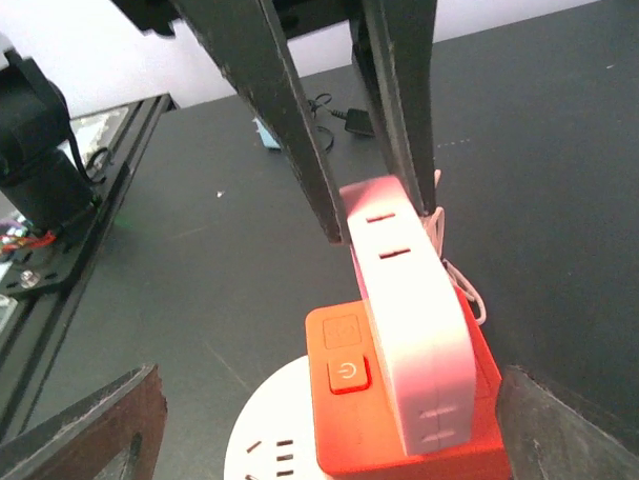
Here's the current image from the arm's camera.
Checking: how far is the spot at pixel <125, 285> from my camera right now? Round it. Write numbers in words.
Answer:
Thirty-three centimetres
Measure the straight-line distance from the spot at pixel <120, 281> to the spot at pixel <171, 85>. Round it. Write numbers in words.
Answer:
Forty-two centimetres
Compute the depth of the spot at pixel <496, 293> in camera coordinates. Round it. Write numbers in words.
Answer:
Twenty-five centimetres
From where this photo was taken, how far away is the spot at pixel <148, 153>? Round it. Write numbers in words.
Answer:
Fifty-one centimetres
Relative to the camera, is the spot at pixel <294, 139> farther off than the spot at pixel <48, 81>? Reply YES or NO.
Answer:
NO
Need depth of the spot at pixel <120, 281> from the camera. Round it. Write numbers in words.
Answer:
Thirty-three centimetres
